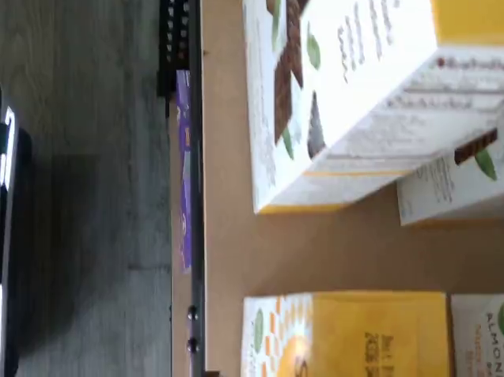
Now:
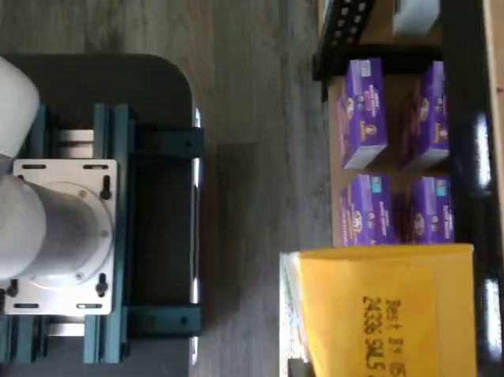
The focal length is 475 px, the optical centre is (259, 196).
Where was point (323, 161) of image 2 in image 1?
[166, 174]
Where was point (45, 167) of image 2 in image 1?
out of view
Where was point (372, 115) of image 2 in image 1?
hidden
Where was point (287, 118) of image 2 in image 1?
[130, 131]
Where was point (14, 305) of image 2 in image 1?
out of view
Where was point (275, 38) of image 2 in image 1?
[119, 53]
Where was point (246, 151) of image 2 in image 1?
[85, 162]
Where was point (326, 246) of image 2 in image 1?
[167, 258]
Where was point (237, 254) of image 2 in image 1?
[71, 269]
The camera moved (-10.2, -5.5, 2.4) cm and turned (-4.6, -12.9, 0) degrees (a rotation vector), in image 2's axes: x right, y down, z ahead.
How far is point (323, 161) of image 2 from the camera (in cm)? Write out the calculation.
In image 1: (166, 174)
Lens distortion: small
With the camera's turn undone = (166, 174) rotated by (4.6, 12.9, 0) degrees = (274, 136)
Disparity in x = 274 − 323 = -49 px
Pixels from centre = 274 − 259 = 15 px
Depth = (focal length × move right − pixels from centre × move ahead) / disparity = (475 × (-10.2) − 15 × 2.4) / (-49) = (-4845 − 36) / (-49) = -4881 / (-49) = 99.6 cm
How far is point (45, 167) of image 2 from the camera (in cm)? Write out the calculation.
In image 1: out of view, so can't triangulate
Depth ≈ 60.3 cm
